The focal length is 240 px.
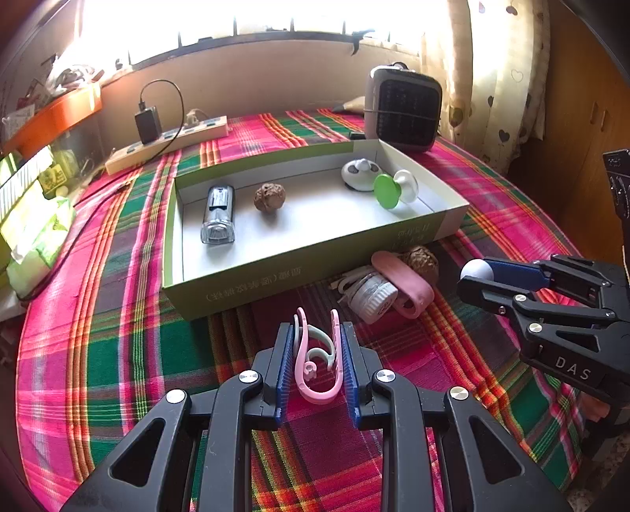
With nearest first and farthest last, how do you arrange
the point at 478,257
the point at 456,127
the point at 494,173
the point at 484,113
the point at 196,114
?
the point at 478,257 → the point at 494,173 → the point at 196,114 → the point at 456,127 → the point at 484,113

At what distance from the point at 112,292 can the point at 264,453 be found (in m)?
0.17

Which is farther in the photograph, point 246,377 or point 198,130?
point 198,130

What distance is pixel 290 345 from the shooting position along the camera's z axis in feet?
0.33

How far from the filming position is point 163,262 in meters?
0.12

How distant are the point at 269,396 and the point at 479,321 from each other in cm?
15.3

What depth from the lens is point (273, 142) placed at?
1.090 ft

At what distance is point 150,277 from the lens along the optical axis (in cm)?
16.2

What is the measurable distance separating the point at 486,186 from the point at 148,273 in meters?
0.43

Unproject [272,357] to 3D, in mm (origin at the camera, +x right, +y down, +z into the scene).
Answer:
(-16, 35, 89)

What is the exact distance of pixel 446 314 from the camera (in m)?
0.15

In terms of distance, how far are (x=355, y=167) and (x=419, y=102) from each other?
6.70 inches

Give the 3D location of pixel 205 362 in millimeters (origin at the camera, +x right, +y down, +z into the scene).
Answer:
(-64, 55, 125)

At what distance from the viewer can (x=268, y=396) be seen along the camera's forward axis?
7.1cm

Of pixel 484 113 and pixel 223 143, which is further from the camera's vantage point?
pixel 484 113

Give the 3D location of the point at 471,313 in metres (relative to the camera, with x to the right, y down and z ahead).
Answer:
(0.115, 0.033, 0.149)

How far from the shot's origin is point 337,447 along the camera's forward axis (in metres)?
0.10

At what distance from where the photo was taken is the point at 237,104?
479 mm

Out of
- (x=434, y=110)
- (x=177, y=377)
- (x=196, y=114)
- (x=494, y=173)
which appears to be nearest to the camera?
(x=177, y=377)

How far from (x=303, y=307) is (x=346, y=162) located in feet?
0.64

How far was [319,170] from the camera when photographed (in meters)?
0.26

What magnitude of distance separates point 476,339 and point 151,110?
0.54 metres

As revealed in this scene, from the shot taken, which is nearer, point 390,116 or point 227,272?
point 227,272
